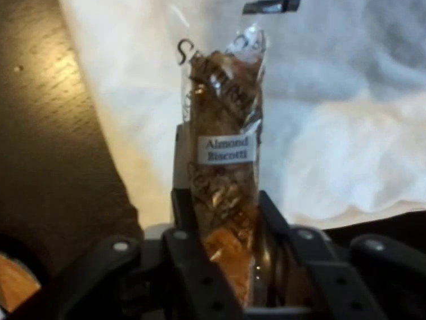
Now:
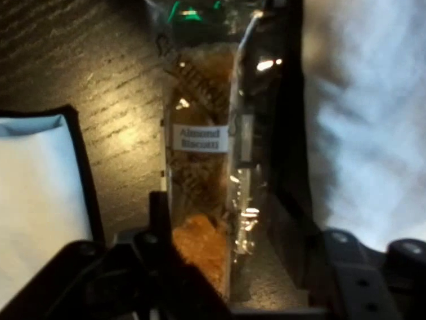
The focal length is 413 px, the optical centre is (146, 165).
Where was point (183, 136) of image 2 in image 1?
moved
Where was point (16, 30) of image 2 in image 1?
out of view
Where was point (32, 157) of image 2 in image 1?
out of view
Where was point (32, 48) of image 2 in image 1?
out of view
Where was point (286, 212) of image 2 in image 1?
on the gripper
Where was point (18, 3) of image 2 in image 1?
out of view
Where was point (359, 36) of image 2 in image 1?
out of view
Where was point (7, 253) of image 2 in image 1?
out of view
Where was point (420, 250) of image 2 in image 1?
on the gripper
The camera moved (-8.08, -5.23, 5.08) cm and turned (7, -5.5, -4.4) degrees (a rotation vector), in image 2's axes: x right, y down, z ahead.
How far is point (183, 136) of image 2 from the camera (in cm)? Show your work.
Same point in image 1: it moved, so can't triangulate
Estimated depth ≈ 15.5 cm
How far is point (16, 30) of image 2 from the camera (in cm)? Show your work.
Same point in image 1: out of view, so can't triangulate
Estimated depth ≈ 17.9 cm
